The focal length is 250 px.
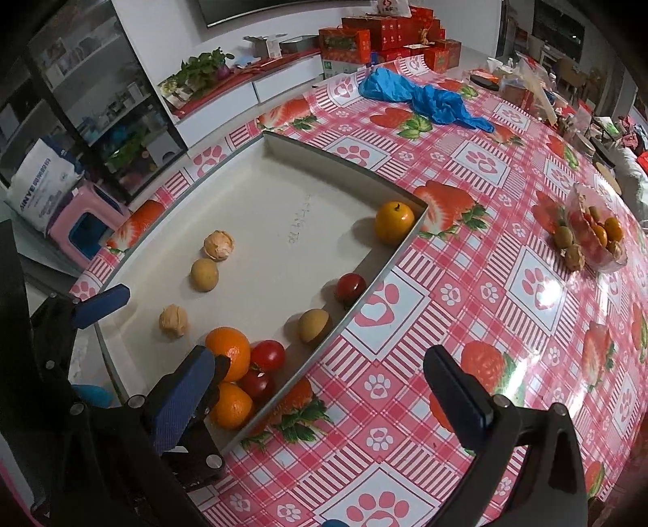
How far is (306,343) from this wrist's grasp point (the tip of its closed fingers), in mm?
55

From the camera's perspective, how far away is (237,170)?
26.4 cm

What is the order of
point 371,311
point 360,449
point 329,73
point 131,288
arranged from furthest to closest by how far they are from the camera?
point 329,73 > point 131,288 > point 371,311 > point 360,449

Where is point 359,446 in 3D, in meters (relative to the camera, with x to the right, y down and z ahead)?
(0.030, 0.121, 0.146)

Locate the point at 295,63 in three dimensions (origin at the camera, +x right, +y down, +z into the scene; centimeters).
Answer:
(-15.3, -145.8, 123.5)

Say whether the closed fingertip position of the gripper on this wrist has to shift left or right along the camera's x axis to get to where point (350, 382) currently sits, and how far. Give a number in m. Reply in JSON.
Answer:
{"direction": "right", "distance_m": 0.023}

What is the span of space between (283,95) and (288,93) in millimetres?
47

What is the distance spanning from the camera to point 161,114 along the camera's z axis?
0.941m

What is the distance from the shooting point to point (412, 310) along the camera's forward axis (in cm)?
18.4

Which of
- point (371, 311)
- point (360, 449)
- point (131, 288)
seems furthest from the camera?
point (131, 288)

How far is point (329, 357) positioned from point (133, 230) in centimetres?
26.4

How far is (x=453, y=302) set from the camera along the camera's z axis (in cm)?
18.1

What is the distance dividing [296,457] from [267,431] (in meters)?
0.030

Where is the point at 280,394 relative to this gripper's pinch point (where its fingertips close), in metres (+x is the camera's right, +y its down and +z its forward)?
(-0.024, 0.035, 0.011)

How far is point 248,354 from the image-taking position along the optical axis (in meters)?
0.158

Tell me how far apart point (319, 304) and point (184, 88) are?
5.438 feet

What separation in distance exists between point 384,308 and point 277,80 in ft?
5.719

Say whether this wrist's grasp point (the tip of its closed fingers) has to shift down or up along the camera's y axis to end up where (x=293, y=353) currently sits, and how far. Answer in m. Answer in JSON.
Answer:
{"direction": "down", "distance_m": 0.021}

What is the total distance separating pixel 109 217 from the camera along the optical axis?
805 mm

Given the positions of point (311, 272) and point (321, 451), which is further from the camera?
point (311, 272)

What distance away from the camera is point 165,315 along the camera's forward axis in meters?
0.176

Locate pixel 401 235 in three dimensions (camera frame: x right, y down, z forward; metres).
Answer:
(0.065, -0.032, 0.184)

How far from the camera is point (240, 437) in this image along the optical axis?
0.441 ft

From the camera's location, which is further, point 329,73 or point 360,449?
point 329,73

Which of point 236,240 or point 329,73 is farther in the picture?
point 329,73

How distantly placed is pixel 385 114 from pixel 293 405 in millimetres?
383

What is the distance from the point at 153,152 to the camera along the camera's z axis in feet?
3.512
